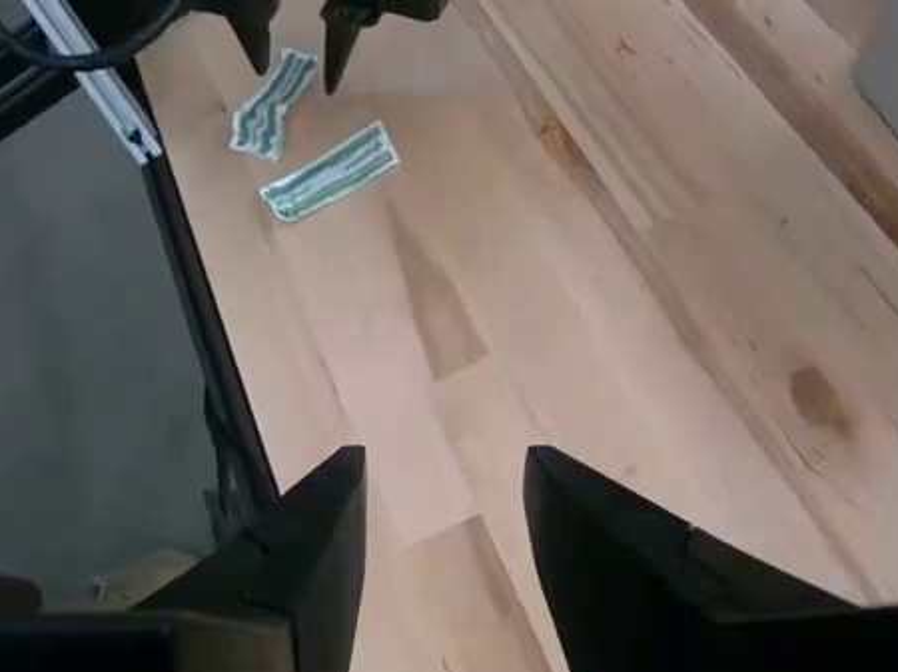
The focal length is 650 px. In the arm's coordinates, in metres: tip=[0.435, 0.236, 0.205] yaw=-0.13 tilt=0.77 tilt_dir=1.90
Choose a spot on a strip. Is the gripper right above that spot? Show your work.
Strip: at (362, 158)
Where the gripper would land: (599, 531)
Gap right in the image ≈ -0.116 m
Gap up in the image ≈ 0.220 m
Image right, in the arm's axes = (cos(yaw), sin(yaw)) = (cos(-0.13), sin(-0.13)) = (0.992, -0.130)
Image up, in the arm's axes = (-sin(yaw), cos(yaw)) = (0.130, 0.992)
Move = gap right × image right + gap up × image up = -0.116 × (0.992, -0.130) + 0.220 × (0.130, 0.992) = (-0.086, 0.233) m
Target = tip + move = (0.435, 0.236) + (-0.086, 0.233) = (0.349, 0.469) m
Length of the move = √((-0.086)² + 0.233²) = 0.248 m
Lined up (within 0.02 m)? 0.248 ≥ 0.02, so no
